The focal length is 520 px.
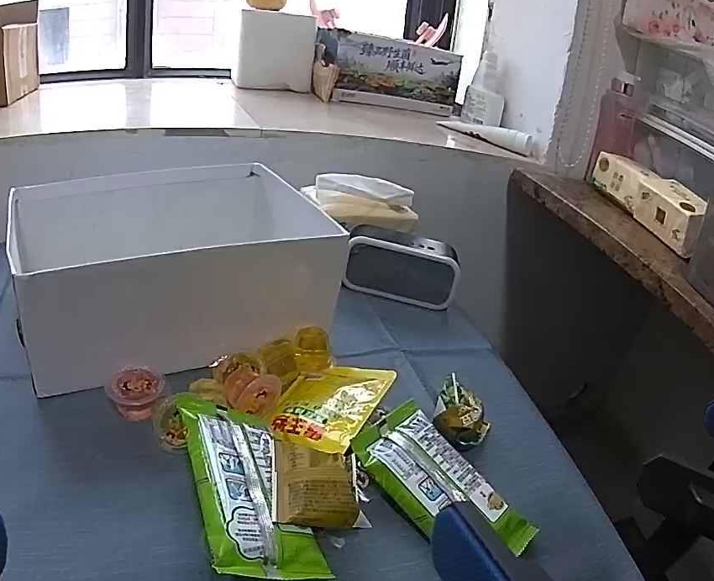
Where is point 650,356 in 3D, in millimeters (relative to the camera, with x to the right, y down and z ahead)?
(846, 148, 1288)

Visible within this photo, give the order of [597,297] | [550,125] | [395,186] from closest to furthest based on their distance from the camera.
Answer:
[395,186] → [550,125] → [597,297]

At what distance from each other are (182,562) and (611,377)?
1447mm

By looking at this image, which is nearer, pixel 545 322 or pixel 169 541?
pixel 169 541

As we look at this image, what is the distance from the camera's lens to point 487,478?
402 mm

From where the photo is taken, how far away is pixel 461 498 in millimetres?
349

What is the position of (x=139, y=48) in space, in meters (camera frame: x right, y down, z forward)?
(-0.470, -0.591, 1.050)

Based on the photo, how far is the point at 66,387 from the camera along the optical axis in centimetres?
37.2

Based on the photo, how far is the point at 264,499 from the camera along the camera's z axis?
0.951ft

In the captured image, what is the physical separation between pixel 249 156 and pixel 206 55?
0.60 meters

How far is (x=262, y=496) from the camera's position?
0.29 meters

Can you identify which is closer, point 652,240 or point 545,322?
point 652,240

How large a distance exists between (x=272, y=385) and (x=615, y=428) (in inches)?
53.33

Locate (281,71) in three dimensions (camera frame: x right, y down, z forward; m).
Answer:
(-0.137, -0.473, 1.034)

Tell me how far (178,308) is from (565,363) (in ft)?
3.78

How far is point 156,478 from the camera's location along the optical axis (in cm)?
32.9

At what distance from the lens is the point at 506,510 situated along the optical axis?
0.35m

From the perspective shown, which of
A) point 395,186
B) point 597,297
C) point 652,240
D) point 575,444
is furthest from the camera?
point 575,444

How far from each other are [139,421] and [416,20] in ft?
4.12

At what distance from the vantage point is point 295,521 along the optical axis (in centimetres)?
28.2

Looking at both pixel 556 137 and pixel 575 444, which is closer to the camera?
pixel 556 137

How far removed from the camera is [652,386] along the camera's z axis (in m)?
1.28

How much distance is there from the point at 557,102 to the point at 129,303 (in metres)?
0.85
